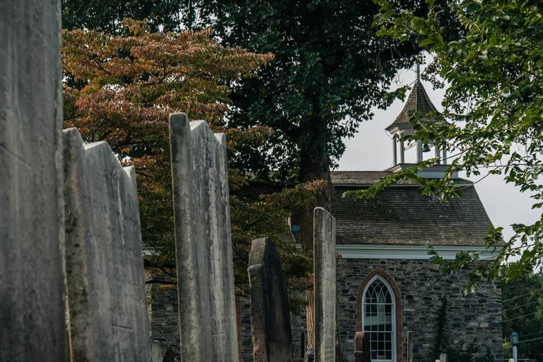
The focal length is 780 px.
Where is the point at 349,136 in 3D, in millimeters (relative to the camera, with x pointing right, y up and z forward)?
(2034, 1176, 20494)

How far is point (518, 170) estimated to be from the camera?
10419 mm

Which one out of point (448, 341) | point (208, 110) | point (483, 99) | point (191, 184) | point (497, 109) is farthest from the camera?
point (448, 341)

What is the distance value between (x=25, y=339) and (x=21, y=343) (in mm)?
31

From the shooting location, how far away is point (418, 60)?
69.4 feet

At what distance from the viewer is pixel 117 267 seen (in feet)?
14.6

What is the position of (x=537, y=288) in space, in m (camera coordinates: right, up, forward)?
(18.65, -7.52, 54.84)

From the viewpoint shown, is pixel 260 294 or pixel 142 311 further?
pixel 260 294

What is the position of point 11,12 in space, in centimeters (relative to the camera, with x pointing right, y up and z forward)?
(-103, 67, 310)

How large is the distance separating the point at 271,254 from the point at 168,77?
1010cm

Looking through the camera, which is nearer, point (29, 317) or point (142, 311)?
point (29, 317)

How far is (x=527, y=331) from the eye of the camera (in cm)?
4693

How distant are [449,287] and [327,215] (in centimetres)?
2069

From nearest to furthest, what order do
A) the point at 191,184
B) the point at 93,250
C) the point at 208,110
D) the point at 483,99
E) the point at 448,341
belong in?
1. the point at 93,250
2. the point at 191,184
3. the point at 483,99
4. the point at 208,110
5. the point at 448,341

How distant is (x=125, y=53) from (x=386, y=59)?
676 cm

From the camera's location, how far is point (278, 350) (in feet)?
21.3

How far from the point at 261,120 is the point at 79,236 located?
15876 millimetres

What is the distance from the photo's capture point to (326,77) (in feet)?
63.7

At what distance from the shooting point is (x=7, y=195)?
9.73 ft

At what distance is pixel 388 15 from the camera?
8905 mm

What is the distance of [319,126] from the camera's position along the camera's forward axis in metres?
19.4

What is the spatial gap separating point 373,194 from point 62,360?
286 inches
